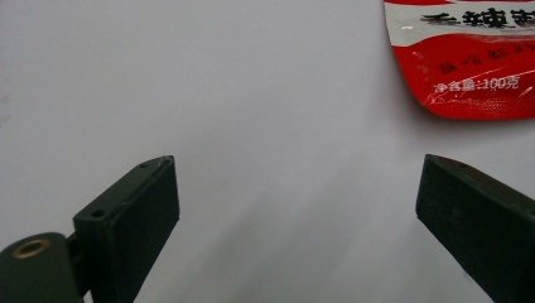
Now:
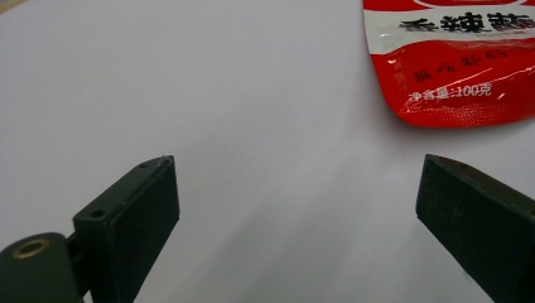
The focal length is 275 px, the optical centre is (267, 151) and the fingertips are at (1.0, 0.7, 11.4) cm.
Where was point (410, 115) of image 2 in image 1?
[435, 106]
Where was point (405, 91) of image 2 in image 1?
[430, 82]
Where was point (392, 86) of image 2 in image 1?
[415, 77]
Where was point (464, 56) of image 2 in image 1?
[491, 49]
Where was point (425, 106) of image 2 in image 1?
[451, 97]
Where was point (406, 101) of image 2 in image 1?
[431, 92]
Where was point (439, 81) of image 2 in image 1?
[465, 73]
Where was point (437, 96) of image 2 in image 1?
[463, 88]
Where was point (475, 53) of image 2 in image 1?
[502, 46]
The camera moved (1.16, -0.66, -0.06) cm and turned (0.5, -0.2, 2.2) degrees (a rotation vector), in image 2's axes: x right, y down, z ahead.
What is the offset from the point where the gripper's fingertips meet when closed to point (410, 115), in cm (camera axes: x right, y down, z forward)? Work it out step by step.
Same point in image 1: (435, 106)
Lens distortion: small
With the camera's turn undone = (435, 106) rotated by (-0.5, 0.2, -2.2) degrees = (434, 102)
Parallax in x = 434 - 410 = 24 px
Pixels from centre = 434 - 267 = 167 px
Depth = (focal length * move right - pixels from centre * move ahead) / parallax = (275 * 1.16 - 167 * (-0.06)) / 24 = (319 - (-10.02)) / 24 = 329.02 / 24 = 13.7 cm
Right of the camera = (x - centre x) * depth / focal length = (410 - 267) * 13.7 / 275 = 7.1 cm
Down from the camera = (y - centre y) * depth / focal length = (115 - 151) * 13.7 / 275 = -1.8 cm
From the fingertips = (right, down, depth) - fingertips = (7.1, -1.8, 13.7) - (1.0, 0.7, 11.4) = (6.1, -2.5, 2.3) cm
Between the fingers? no
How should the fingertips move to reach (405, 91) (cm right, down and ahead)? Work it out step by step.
Same point in image 1: (430, 82)
Lens distortion: small
With the camera's turn undone = (430, 82) rotated by (-0.5, 0.2, -2.2) degrees = (428, 78)
Parallax in x = 428 - 405 = 23 px
Pixels from centre = 428 - 267 = 161 px
Depth = (focal length * move right - pixels from centre * move ahead) / parallax = (275 * 1.16 - 161 * (-0.06)) / 23 = (319 - (-9.66)) / 23 = 328.66 / 23 = 14.3 cm
Right of the camera = (x - centre x) * depth / focal length = (405 - 267) * 14.3 / 275 = 7.2 cm
Down from the camera = (y - centre y) * depth / focal length = (91 - 151) * 14.3 / 275 = -3.1 cm
From the fingertips = (right, down, depth) - fingertips = (7.2, -3.1, 14.3) - (1.0, 0.7, 11.4) = (6.2, -3.8, 2.9) cm
Between the fingers? no
